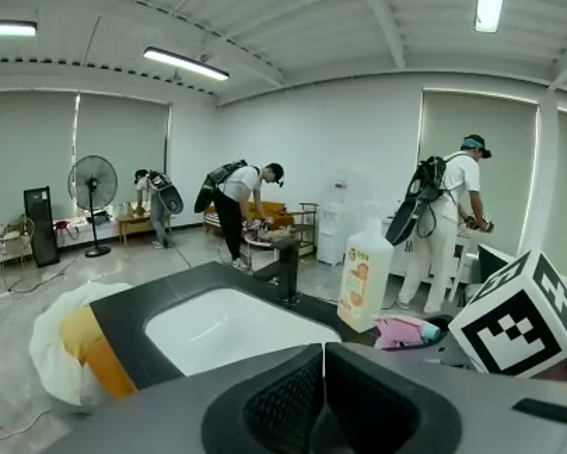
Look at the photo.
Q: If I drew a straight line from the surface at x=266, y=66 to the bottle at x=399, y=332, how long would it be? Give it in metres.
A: 3.681 metres
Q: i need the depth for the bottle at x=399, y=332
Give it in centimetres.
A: 18.1 centimetres
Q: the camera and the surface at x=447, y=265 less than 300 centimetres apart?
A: yes
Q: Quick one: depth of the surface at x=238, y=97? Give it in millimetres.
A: 3828 millimetres
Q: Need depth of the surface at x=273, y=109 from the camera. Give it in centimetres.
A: 353.8 centimetres
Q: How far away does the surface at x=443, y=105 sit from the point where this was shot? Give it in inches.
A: 81.8 inches
